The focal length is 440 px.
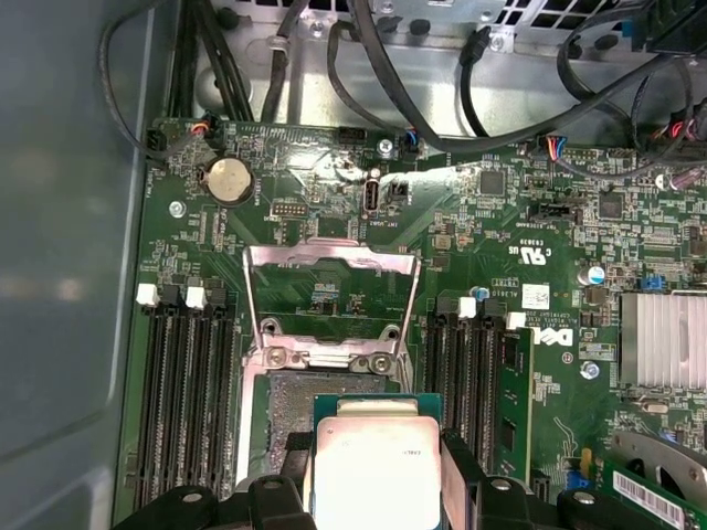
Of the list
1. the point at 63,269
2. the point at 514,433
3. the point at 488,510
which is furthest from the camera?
the point at 514,433

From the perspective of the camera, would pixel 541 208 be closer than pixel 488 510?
No

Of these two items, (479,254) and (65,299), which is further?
(479,254)

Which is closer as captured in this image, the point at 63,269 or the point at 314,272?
the point at 63,269

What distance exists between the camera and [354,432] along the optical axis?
0.14m

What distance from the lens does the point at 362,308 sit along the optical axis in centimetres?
20.1

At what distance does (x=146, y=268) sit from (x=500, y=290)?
6.44 inches

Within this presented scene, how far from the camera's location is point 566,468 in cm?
19.8

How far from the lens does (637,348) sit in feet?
0.63

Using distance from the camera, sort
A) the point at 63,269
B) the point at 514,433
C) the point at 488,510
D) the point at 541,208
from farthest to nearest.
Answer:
1. the point at 541,208
2. the point at 514,433
3. the point at 63,269
4. the point at 488,510

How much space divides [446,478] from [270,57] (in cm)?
21.1

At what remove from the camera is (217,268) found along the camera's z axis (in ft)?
0.66

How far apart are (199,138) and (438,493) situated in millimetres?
179

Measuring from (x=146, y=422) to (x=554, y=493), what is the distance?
0.18m

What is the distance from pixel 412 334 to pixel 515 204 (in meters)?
0.08

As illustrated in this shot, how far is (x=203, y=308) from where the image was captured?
0.619ft

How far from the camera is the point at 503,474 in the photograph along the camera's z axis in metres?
0.18

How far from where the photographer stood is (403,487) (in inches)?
5.57

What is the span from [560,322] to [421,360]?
68mm

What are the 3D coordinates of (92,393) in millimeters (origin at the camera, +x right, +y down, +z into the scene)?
(-103, 49, 173)

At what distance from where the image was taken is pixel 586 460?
0.19 metres

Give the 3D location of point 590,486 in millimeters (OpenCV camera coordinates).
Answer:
(102, 92, 185)

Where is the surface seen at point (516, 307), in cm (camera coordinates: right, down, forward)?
(7.7, 1.8, 20.3)
